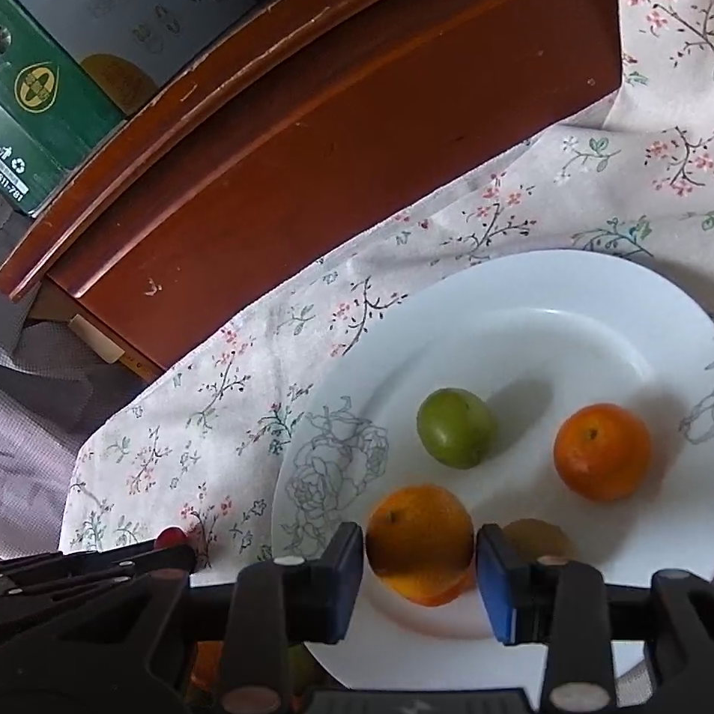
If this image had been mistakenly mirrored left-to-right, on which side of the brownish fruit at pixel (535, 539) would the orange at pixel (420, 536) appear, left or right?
Right.

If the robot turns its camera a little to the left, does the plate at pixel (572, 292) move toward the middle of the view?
No.

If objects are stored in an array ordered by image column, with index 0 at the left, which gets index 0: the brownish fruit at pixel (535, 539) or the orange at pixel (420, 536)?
The orange.

